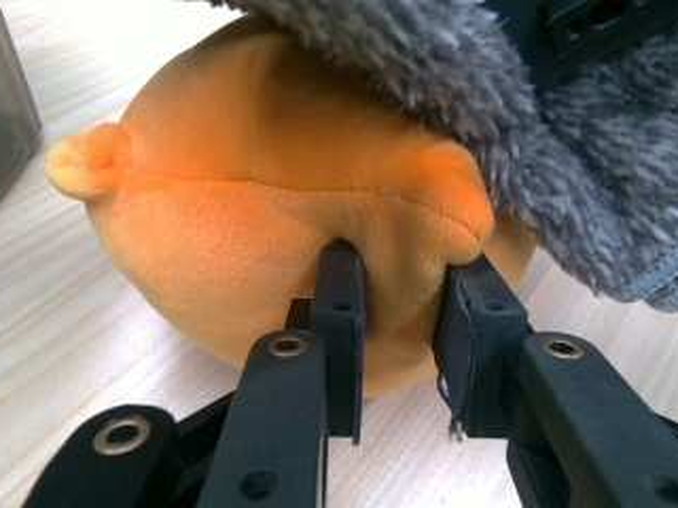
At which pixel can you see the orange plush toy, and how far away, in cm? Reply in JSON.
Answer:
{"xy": [270, 255], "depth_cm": 9.7}

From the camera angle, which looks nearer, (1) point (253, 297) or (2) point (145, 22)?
(1) point (253, 297)

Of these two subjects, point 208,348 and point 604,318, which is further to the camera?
point 604,318

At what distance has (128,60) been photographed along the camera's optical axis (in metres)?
0.266

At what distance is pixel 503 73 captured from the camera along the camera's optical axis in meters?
0.082

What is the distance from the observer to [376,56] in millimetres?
83

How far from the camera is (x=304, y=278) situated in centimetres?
9.9

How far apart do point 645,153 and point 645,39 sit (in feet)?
0.073

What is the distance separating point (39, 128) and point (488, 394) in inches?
9.16

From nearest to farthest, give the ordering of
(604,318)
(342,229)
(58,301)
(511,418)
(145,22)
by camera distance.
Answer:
(511,418)
(342,229)
(58,301)
(604,318)
(145,22)

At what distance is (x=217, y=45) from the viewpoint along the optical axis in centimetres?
9.6

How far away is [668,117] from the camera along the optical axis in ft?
0.299

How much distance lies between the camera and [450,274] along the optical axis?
8.7cm

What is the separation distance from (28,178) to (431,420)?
20.0cm

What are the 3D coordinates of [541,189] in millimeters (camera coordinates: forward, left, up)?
(98, -44, 14)

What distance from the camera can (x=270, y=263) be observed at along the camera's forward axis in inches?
3.85

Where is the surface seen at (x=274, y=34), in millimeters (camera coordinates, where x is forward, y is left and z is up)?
(94, 13, 44)

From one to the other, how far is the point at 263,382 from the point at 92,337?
0.439ft
